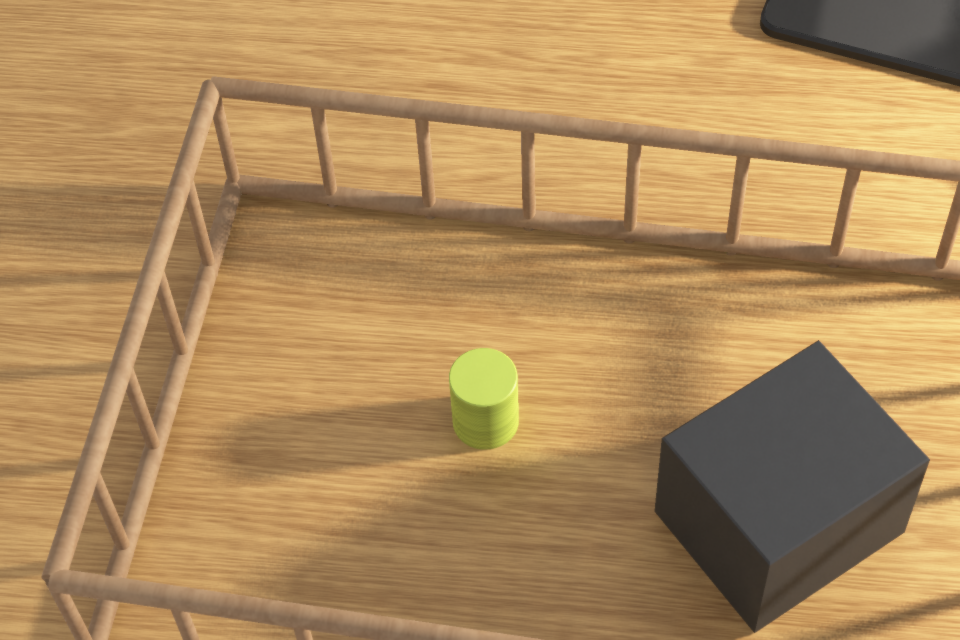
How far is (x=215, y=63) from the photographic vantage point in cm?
95.8

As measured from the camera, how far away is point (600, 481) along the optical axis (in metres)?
0.820

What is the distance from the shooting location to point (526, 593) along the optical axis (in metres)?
0.792

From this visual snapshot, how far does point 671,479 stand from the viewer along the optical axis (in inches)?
30.35

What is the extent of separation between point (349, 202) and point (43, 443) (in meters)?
0.183

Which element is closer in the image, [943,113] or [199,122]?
[199,122]

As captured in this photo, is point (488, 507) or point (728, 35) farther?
point (728, 35)

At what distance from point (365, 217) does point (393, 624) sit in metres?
0.263

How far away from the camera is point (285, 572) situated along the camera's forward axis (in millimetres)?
801

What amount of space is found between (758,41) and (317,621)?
1.356 feet

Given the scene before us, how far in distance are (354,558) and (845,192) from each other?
269mm

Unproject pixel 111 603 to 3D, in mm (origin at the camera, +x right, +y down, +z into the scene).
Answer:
(-154, 119, 785)

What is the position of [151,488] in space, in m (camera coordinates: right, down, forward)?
(-0.143, 0.073, 0.817)

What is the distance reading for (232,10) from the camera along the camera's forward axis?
3.208 feet

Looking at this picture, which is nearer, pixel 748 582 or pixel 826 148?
pixel 748 582

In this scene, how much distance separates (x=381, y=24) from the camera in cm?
96.9

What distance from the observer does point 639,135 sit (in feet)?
2.691
